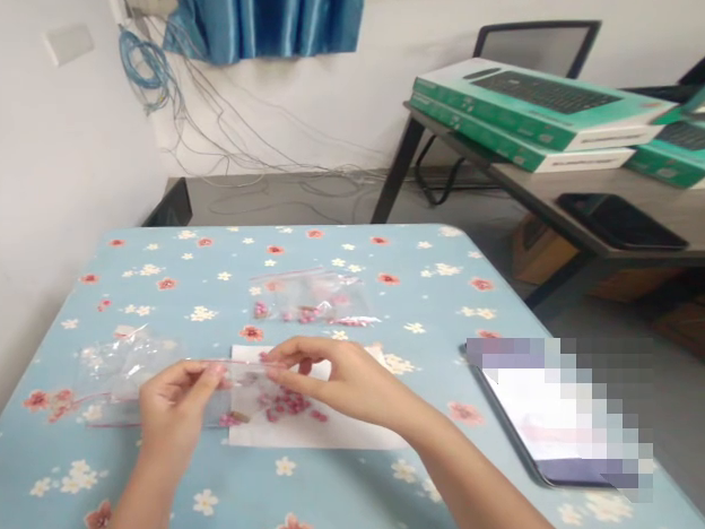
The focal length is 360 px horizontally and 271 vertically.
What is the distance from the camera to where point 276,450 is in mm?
338

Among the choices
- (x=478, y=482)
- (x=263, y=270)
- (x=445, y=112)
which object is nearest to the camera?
(x=478, y=482)

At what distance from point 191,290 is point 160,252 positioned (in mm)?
115

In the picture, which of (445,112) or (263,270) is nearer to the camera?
(263,270)

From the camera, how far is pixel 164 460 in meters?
0.248

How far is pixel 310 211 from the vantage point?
1811 millimetres

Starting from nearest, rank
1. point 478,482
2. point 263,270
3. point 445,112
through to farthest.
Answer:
point 478,482, point 263,270, point 445,112

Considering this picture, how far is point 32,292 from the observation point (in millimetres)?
541

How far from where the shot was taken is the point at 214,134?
1.744 m

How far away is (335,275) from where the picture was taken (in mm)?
528

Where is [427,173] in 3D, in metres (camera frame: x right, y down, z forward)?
(0.368, -0.662, 2.192)

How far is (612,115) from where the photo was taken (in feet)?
2.383

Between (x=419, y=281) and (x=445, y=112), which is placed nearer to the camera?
(x=419, y=281)

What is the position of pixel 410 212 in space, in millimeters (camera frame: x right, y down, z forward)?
(255, -345, 1985)

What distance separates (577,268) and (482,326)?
8.34 inches

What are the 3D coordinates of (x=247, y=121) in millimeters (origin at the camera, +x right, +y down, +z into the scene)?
(-513, -970, 1735)

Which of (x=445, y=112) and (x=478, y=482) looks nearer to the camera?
(x=478, y=482)

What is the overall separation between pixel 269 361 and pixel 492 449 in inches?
8.79

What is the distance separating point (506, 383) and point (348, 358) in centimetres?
22.6

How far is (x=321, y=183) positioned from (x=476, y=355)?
1780 millimetres

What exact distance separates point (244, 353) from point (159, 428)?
0.154 m

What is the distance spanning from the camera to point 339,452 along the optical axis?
0.354m

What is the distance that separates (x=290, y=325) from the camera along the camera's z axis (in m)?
0.451
